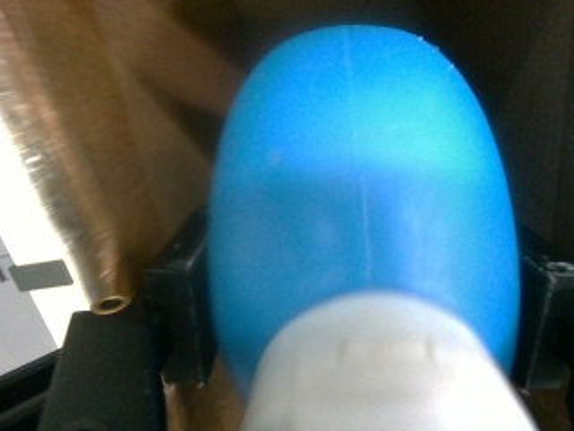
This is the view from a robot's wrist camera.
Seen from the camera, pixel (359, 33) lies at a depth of 6 cm.
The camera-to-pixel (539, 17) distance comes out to 8 cm.
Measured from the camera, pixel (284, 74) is 6 cm away.
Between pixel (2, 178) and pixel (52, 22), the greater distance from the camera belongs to pixel (2, 178).
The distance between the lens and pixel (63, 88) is 7 cm.
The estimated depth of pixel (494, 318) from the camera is 6 cm.
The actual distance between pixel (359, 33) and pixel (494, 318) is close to 5 cm.
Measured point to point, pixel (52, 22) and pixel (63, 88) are 1 cm apart.
